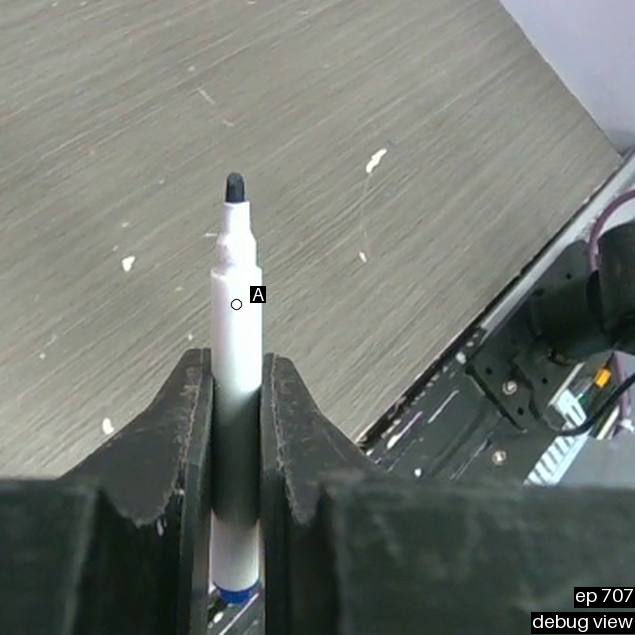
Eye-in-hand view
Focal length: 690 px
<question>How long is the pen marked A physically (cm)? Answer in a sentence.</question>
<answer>Measured along its longest side, the pen marked A is about 8.2 cm.</answer>
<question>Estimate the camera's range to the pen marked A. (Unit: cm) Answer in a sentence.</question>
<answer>The pen marked A appears at a camera distance of 11.7 cm.</answer>
